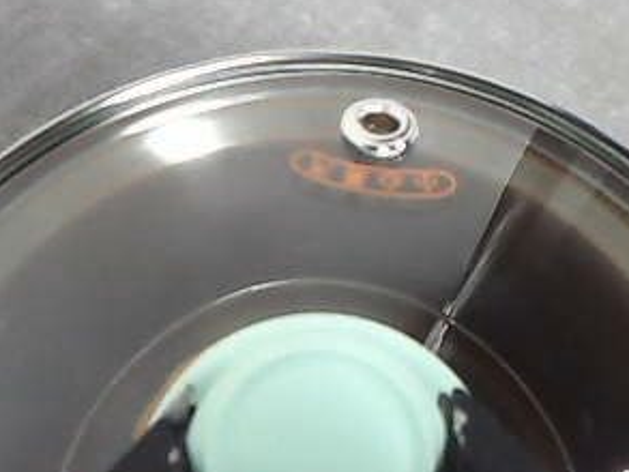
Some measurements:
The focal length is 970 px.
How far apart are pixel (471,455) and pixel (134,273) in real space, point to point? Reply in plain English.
About 98 millimetres.

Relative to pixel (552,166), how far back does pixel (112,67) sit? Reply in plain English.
It's 166 millimetres deeper.

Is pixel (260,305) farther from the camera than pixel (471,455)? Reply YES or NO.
YES

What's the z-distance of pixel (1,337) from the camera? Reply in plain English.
That's 173 millimetres.

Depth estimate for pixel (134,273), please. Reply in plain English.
185 millimetres or so.

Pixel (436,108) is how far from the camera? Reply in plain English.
Looks like 180 millimetres.

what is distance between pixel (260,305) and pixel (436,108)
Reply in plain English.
About 52 millimetres, straight-line.

